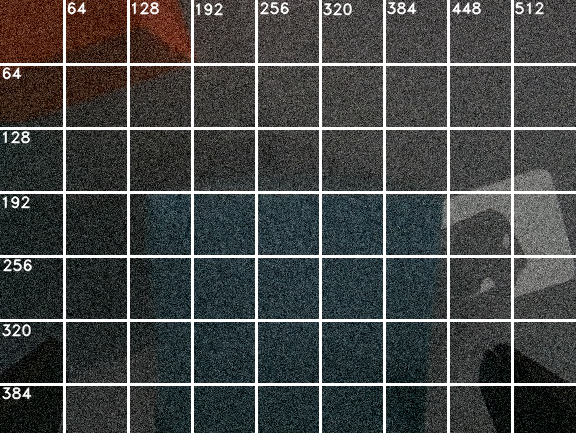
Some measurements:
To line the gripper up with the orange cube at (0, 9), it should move 5.4 centimeters left and 5.9 centimeters up.
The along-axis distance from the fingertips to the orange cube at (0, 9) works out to 3.8 centimeters.
